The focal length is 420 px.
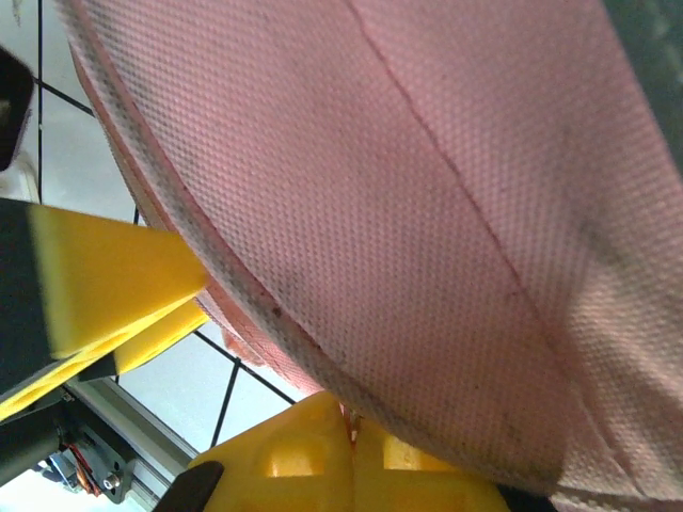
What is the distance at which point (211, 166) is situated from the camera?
0.231ft

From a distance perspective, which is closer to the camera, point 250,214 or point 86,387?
point 250,214

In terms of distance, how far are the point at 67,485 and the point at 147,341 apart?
0.37 m

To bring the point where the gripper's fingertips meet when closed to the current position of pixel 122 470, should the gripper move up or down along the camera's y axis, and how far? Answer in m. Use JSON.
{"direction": "down", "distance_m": 0.142}

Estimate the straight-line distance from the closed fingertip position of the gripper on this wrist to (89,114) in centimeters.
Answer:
26.2

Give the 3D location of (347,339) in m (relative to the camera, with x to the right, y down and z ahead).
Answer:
(0.001, 0.013, 0.070)

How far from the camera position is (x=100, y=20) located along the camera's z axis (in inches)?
2.65

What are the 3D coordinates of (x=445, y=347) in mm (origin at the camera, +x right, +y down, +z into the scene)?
(17, 14, 69)

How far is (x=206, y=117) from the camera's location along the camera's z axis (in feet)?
0.23

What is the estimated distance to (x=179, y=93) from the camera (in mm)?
68

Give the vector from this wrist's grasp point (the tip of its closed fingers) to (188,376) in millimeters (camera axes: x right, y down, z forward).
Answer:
(-107, 45, 194)

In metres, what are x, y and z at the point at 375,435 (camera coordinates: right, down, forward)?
(0.006, 0.029, 0.069)

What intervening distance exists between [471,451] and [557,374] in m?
0.02

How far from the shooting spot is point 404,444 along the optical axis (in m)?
0.07

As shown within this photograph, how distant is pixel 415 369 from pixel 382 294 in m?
0.01

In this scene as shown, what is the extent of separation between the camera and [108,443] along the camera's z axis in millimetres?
350

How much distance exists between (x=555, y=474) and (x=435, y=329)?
29 millimetres

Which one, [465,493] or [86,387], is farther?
[86,387]

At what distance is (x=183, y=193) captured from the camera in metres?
0.07

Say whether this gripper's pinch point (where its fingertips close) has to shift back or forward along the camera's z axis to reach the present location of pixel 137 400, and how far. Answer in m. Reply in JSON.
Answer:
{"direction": "forward", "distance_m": 0.234}

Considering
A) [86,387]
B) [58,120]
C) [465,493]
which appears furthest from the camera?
[86,387]

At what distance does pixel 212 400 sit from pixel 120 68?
0.831ft

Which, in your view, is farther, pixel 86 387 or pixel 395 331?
pixel 86 387

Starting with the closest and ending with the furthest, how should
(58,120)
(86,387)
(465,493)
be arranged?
(465,493) < (58,120) < (86,387)

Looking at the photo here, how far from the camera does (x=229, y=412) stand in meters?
0.28

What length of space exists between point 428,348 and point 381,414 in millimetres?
13

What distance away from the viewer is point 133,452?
0.35m
